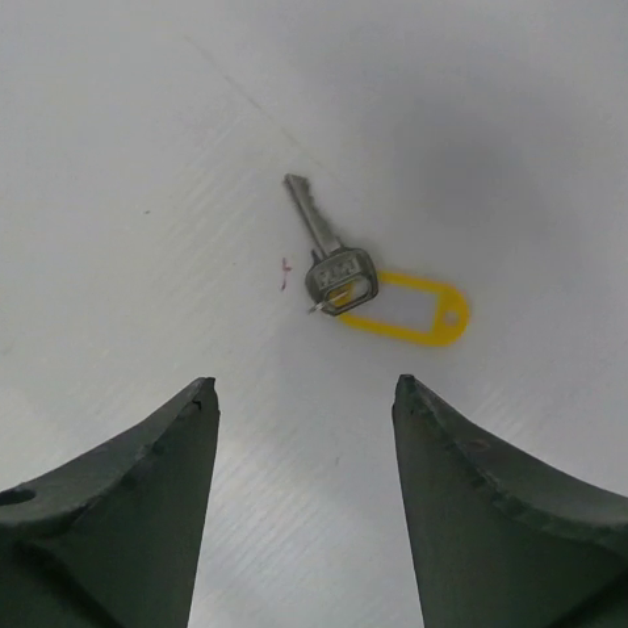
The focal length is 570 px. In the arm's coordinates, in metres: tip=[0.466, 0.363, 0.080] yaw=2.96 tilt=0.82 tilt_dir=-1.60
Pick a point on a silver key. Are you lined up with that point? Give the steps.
Silver key: at (342, 279)
Where the gripper would land, going straight down: (332, 357)
Error right in the image: about 0.003 m
Error up in the image: about 0.028 m
Image right, in the arm's axes = (cos(yaw), sin(yaw)) = (cos(2.96), sin(2.96)) = (-0.984, 0.181)
Image up, in the arm's axes = (-sin(yaw), cos(yaw)) = (-0.181, -0.984)
Move = error right * image right + error up * image up = 0.003 * (-0.984, 0.181) + 0.028 * (-0.181, -0.984) = (-0.008, -0.027) m
New position = tip + move = (0.466, 0.363) + (-0.008, -0.027) = (0.458, 0.336) m
Distance to move = sqrt((-0.008)^2 + (-0.027)^2) = 0.028 m
Lined up (within 0.02 m)? 0.028 >= 0.02, so no
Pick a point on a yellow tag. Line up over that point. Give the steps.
Yellow tag: at (446, 327)
Where the gripper would land, going straight down: (332, 357)
Error right in the image: about 0.040 m
Error up in the image: about 0.011 m
Image right, in the arm's axes = (cos(yaw), sin(yaw)) = (cos(2.96), sin(2.96)) = (-0.984, 0.181)
Image up, in the arm's axes = (-sin(yaw), cos(yaw)) = (-0.181, -0.984)
Move = error right * image right + error up * image up = 0.040 * (-0.984, 0.181) + 0.011 * (-0.181, -0.984) = (-0.041, -0.004) m
New position = tip + move = (0.466, 0.363) + (-0.041, -0.004) = (0.425, 0.359) m
Distance to move = sqrt((-0.041)^2 + (-0.004)^2) = 0.041 m
Lined up before moving (within 0.02 m)? 0.041 >= 0.02, so no
